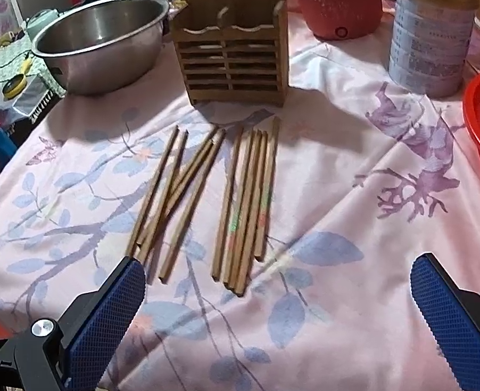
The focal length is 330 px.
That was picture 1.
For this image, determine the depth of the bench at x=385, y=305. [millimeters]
246mm
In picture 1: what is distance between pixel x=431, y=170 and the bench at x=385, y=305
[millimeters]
172mm
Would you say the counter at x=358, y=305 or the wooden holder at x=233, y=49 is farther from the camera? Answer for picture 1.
The wooden holder
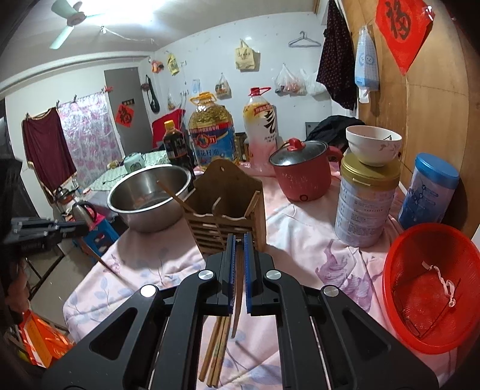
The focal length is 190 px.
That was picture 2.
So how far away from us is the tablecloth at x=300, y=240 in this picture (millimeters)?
388mm
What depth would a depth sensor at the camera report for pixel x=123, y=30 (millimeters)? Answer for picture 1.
616mm
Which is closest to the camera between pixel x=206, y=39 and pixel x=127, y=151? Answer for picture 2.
Pixel x=206, y=39
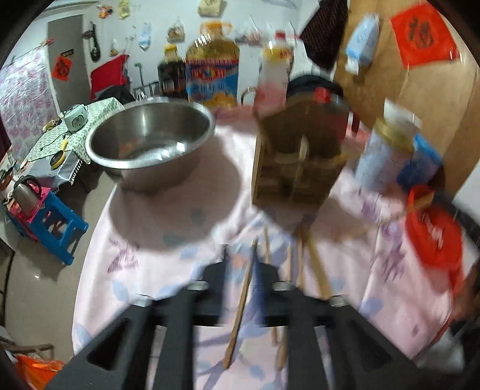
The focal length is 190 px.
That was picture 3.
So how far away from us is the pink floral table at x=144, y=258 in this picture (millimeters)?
263mm
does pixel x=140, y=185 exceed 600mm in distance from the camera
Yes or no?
No
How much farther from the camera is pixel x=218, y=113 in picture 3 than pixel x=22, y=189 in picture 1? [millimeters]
115mm
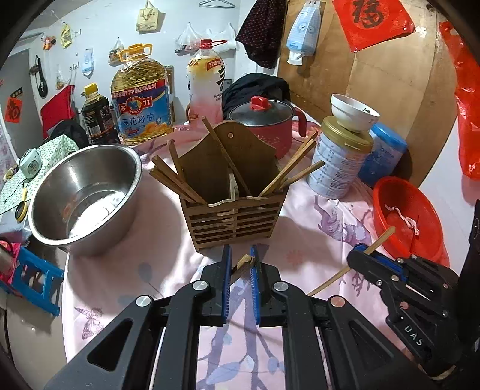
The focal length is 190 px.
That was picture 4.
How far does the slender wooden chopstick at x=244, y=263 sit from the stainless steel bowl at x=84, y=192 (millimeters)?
454mm
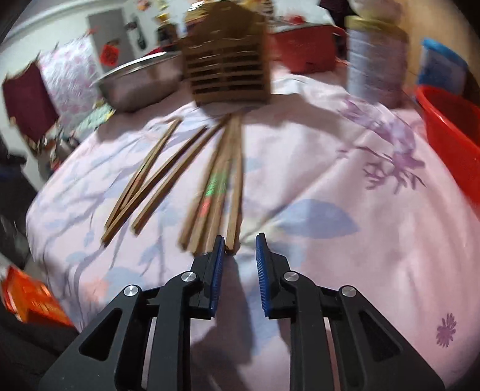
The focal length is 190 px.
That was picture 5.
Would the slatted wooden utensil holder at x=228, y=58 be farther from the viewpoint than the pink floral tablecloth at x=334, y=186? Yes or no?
Yes
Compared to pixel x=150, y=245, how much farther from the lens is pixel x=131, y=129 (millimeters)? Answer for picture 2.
2102mm
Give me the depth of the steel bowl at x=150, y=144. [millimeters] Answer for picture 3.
424mm
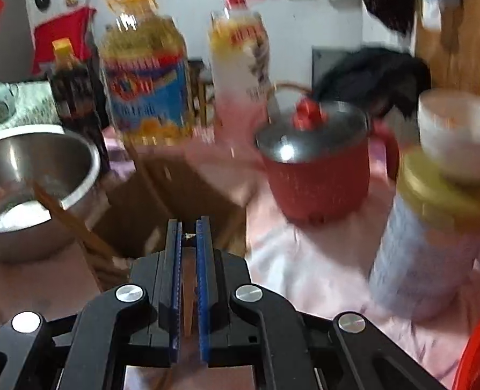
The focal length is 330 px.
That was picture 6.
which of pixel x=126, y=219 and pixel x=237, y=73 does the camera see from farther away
Pixel x=237, y=73
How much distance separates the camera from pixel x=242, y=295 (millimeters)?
84mm
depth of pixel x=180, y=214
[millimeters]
303mm
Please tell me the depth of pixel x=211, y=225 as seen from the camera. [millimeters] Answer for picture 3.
314mm
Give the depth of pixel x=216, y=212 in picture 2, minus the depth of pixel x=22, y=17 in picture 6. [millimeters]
-1968mm
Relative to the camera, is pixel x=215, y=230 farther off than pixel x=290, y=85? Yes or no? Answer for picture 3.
No
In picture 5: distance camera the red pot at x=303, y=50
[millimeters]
334mm
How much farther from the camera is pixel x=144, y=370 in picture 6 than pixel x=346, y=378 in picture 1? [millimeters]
99mm
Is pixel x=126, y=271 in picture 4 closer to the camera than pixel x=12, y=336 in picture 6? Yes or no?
No
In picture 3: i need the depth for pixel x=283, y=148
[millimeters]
296mm
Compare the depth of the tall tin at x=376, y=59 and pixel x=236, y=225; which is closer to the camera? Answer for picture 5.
Pixel x=236, y=225
